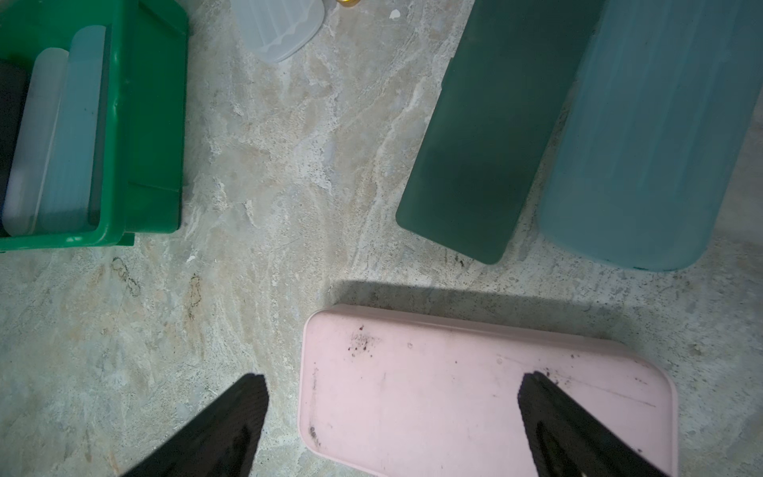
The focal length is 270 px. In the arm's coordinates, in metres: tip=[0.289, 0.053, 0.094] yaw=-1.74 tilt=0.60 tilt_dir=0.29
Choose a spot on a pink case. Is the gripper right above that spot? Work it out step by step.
Pink case: at (409, 383)
Going straight down, the gripper lands at: (417, 337)
Gap right in the image: about -0.005 m
Gap up in the image: about -0.025 m
Image right, in the arm's axes = (cos(yaw), sin(yaw)) = (cos(-1.74), sin(-1.74)) = (-0.168, -0.986)
Image up, in the arm's axes = (-sin(yaw), cos(yaw)) = (0.986, -0.168)
Move = gap right * image right + gap up * image up = -0.005 * (-0.168, -0.986) + (-0.025) * (0.986, -0.168) = (-0.024, 0.009) m
New position = tip + move = (0.289, 0.053) + (-0.024, 0.009) = (0.265, 0.062) m
Distance to move = sqrt((-0.024)^2 + 0.009^2) = 0.026 m
Lined up (within 0.02 m)? 0.026 >= 0.02, so no
